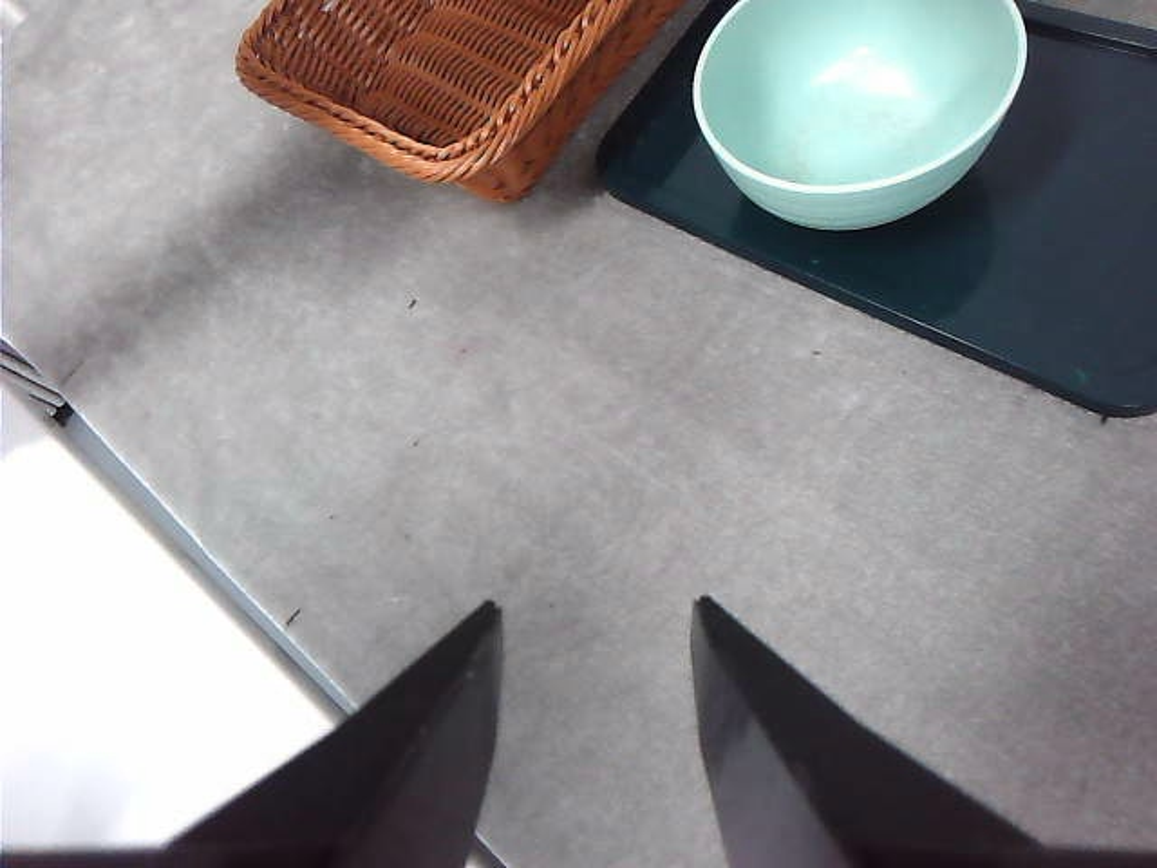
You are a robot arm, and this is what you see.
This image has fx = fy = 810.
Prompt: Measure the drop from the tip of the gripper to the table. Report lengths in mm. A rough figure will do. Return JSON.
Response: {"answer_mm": 185}

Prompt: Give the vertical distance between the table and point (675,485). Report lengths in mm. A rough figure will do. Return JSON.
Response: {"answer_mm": 0}

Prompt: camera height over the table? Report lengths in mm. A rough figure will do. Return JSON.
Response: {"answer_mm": 304}

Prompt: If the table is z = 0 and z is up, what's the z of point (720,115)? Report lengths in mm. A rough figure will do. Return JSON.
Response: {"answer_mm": 46}

